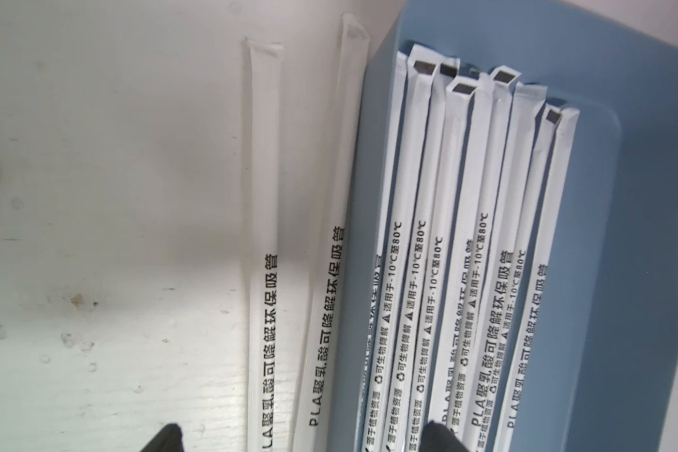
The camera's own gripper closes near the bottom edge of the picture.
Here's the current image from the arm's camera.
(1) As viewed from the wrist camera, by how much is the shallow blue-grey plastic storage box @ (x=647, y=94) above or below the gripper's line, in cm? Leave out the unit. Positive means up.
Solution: 8.2
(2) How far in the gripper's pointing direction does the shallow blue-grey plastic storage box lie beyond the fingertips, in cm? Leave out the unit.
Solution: 12.6
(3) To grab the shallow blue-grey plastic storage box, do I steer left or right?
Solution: right
